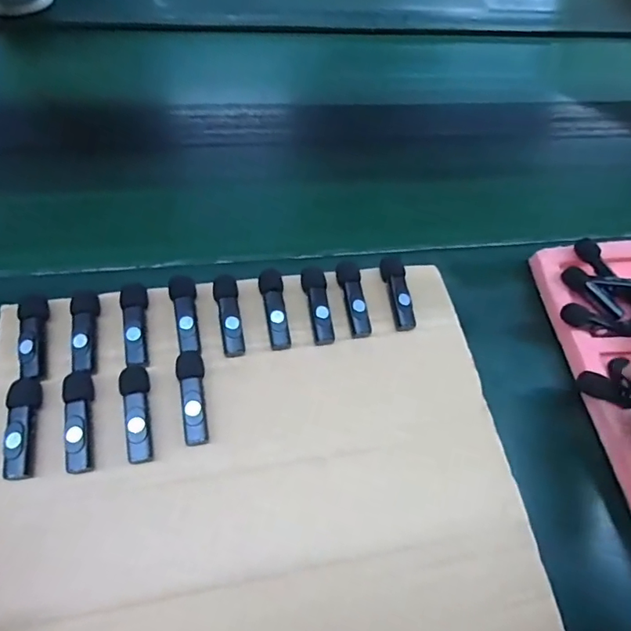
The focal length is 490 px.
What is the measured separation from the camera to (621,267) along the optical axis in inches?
19.46

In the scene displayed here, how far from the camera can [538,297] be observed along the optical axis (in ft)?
1.57

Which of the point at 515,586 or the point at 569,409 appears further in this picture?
the point at 569,409

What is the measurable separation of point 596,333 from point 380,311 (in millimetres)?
202

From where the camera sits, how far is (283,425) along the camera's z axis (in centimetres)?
35.4

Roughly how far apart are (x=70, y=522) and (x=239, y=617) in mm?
120

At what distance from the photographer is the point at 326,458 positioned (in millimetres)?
347

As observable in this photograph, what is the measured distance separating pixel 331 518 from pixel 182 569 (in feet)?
0.32

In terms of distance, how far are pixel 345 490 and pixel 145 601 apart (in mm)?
138

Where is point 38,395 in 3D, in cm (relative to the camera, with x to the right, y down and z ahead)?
(-18.8, 5.4, 33.7)

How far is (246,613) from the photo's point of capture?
11.79 inches

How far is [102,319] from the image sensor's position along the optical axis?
36.6 cm

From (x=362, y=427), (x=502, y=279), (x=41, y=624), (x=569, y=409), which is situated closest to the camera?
(x=41, y=624)

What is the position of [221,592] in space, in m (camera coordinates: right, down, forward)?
(-0.057, 0.169, 0.304)

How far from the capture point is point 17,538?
300 mm

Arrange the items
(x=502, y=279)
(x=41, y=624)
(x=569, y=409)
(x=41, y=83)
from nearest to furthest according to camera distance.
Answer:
(x=41, y=624) < (x=569, y=409) < (x=502, y=279) < (x=41, y=83)

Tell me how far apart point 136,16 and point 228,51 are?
16.5cm

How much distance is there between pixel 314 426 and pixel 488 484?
129mm

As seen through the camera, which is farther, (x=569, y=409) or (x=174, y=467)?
(x=569, y=409)

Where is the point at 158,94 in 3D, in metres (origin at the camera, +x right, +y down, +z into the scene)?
(-0.254, -0.359, 0.794)

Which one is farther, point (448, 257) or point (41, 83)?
point (41, 83)

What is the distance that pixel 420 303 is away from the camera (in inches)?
16.07

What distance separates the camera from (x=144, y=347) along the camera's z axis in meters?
0.36
